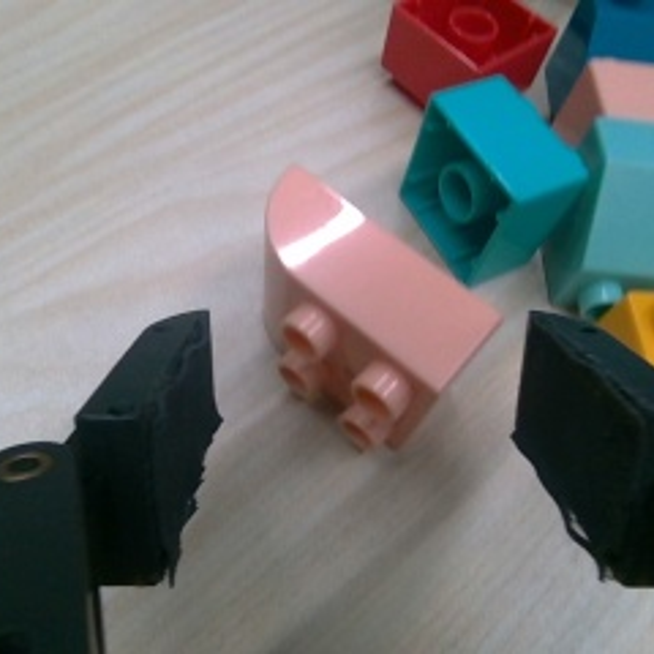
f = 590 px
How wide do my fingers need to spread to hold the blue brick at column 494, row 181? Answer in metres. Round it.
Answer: 0.04
